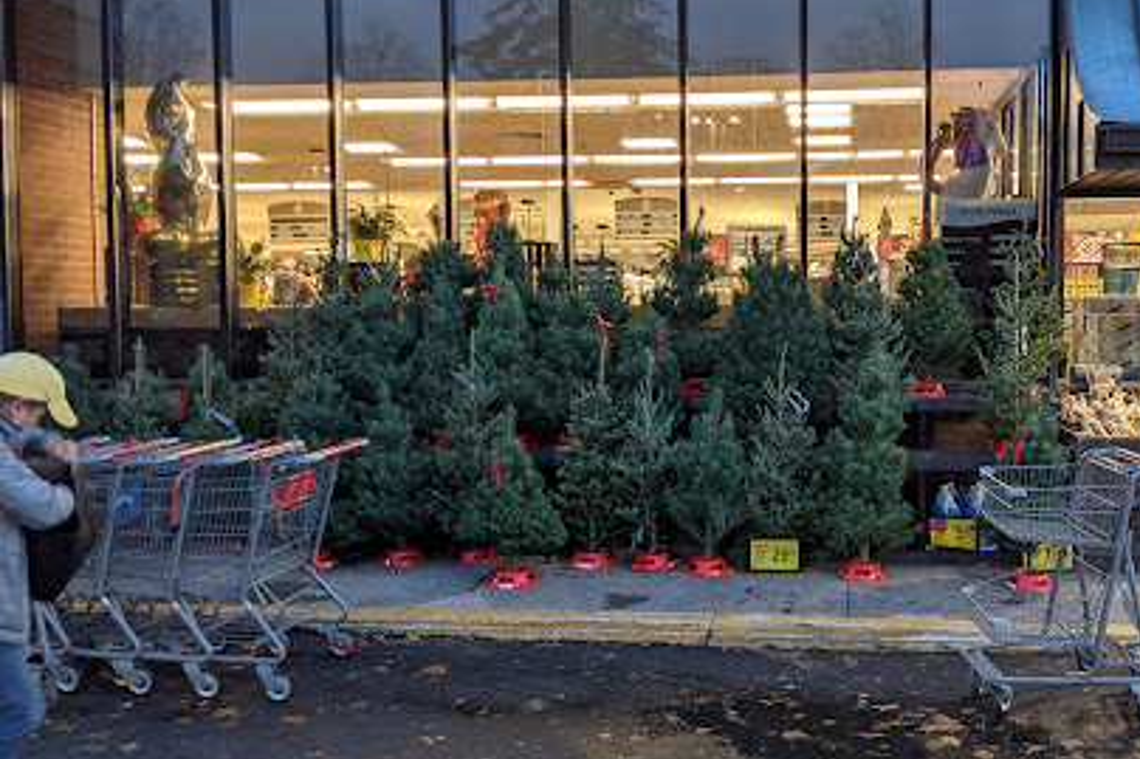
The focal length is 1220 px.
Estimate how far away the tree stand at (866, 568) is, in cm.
867.2
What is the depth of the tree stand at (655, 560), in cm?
896.9
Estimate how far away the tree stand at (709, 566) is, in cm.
885.2
